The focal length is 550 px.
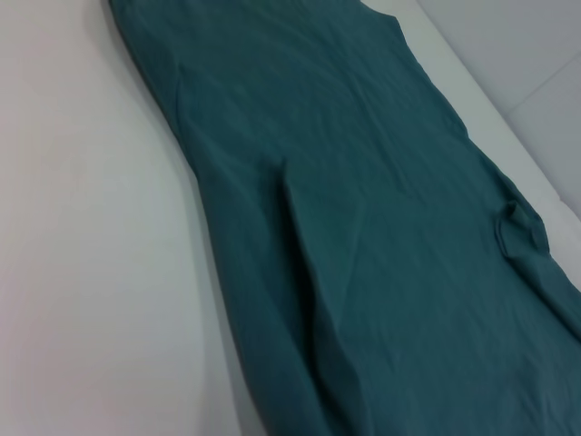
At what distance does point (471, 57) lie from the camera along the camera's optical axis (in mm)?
1113

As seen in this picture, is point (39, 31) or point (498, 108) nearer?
point (39, 31)

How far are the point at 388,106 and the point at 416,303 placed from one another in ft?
0.951

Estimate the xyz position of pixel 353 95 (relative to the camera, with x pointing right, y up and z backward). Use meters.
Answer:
(0.065, 0.120, -0.526)

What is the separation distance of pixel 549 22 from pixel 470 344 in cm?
86.6

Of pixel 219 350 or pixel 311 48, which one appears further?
pixel 311 48

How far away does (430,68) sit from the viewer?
86.0 centimetres

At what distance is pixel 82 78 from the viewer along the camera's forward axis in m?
0.273

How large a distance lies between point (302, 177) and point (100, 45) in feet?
0.451

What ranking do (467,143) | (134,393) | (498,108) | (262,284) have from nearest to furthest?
(134,393)
(262,284)
(467,143)
(498,108)

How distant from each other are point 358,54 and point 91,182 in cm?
45.8

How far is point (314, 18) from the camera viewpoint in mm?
599

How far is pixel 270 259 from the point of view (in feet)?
0.880

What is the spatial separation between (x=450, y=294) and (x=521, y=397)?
78mm

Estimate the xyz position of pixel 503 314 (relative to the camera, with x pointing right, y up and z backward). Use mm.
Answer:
(170, -72, -434)

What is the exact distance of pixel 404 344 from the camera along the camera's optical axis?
308 millimetres

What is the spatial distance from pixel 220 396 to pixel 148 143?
132mm

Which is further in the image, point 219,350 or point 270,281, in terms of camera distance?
point 270,281

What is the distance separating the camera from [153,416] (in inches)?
7.34

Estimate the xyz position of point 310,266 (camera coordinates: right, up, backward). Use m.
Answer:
(0.013, -0.023, -0.280)

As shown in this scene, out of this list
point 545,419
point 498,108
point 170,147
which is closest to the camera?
point 170,147

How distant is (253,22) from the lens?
1.547ft

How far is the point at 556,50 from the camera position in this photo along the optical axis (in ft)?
3.278
